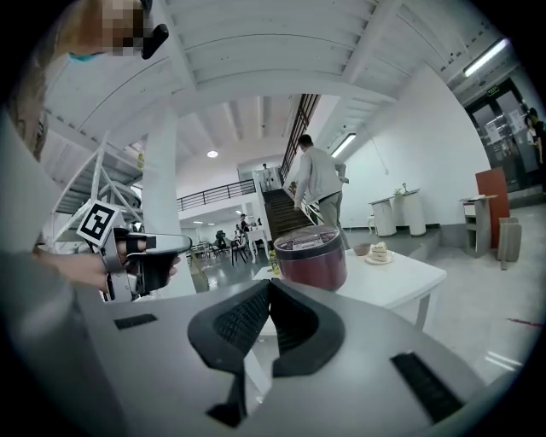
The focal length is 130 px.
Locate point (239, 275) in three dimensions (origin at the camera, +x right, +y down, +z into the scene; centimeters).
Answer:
(-67.2, 114.8, 236.2)

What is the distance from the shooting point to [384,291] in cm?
29.8

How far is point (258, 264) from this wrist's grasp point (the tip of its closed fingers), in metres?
2.906

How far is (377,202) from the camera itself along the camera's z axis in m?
2.205

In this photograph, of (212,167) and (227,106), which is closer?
(227,106)

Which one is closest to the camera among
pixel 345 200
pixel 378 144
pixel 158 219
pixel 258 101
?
pixel 158 219

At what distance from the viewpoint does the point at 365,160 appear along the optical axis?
266.3 cm

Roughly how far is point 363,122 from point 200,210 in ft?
25.965

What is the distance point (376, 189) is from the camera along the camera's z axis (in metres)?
2.603

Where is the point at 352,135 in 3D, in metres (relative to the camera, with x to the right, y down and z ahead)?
(1.670, -1.722, 2.202)

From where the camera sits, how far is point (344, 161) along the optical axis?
3465 millimetres

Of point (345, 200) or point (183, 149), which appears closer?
point (345, 200)

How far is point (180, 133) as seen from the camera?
190.92 inches

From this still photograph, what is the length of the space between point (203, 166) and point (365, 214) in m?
8.363

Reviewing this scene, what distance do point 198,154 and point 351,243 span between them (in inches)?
349.47

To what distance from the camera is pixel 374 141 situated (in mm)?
2223

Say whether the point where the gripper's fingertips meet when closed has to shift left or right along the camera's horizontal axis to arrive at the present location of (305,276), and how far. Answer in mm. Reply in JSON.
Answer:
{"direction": "right", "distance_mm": 105}

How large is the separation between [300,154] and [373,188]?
216.6cm

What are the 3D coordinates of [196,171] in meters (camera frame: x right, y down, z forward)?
(-4.672, -2.781, 6.928)

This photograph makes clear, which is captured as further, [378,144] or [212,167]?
[212,167]

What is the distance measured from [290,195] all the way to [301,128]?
303.2 centimetres

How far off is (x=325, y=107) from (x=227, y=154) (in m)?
6.780

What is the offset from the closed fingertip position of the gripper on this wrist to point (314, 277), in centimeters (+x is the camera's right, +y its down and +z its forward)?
(12.9, 12.9, 24.8)

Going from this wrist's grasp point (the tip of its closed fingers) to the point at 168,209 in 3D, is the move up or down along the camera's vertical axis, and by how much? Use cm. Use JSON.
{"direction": "up", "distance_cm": 11.9}

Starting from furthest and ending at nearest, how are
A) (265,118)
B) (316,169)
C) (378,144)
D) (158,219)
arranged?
(265,118) → (378,144) → (316,169) → (158,219)

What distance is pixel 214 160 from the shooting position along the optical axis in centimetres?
704.5

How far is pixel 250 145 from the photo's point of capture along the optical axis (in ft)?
23.745
